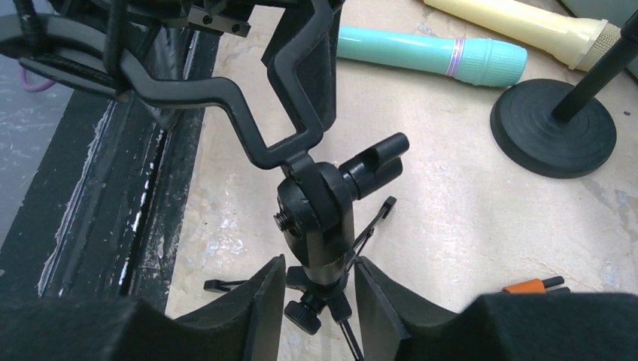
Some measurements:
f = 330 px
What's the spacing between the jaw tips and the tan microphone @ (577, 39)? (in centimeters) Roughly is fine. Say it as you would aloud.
Thirty-six centimetres
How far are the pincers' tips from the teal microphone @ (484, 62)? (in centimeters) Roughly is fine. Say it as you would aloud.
Twenty-eight centimetres
